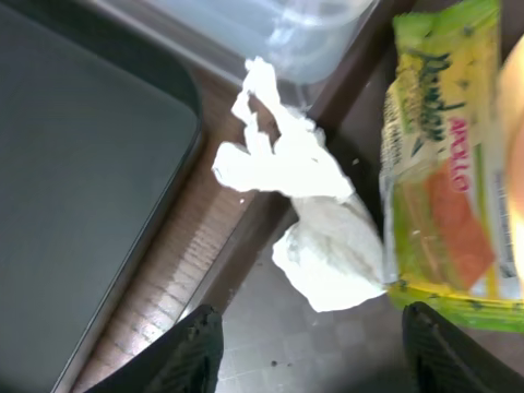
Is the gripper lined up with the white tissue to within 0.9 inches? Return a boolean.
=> True
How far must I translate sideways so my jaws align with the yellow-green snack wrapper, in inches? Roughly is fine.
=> 2 inches to the right.
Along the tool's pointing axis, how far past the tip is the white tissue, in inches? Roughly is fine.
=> 2 inches ahead.
